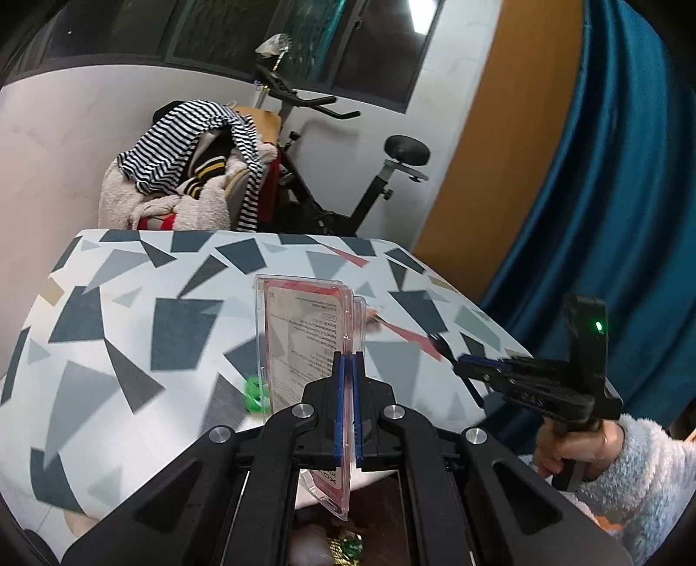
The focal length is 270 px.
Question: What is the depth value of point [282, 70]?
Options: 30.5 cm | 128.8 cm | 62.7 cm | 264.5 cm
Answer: 128.8 cm

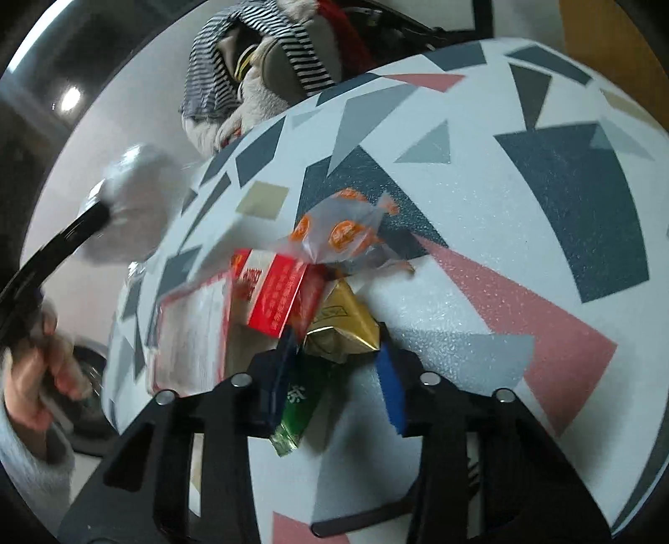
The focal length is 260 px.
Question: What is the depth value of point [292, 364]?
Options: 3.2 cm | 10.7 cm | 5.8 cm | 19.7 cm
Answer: 10.7 cm

